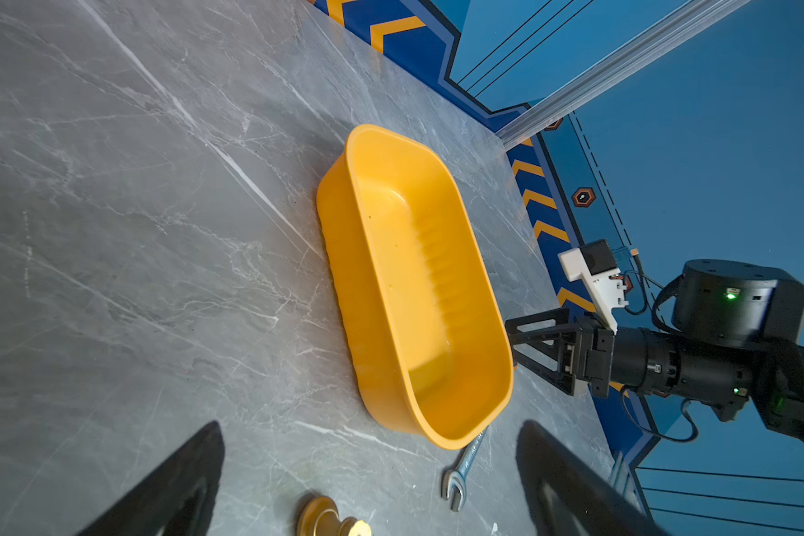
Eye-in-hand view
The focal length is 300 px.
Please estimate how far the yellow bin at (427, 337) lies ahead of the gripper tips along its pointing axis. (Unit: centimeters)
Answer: 19.6 cm
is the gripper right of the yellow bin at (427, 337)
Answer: nope
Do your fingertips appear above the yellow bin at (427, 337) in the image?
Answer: nope
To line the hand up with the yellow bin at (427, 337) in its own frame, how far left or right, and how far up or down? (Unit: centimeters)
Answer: right 5.8 cm, down 12.1 cm
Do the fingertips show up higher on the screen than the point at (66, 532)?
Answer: yep
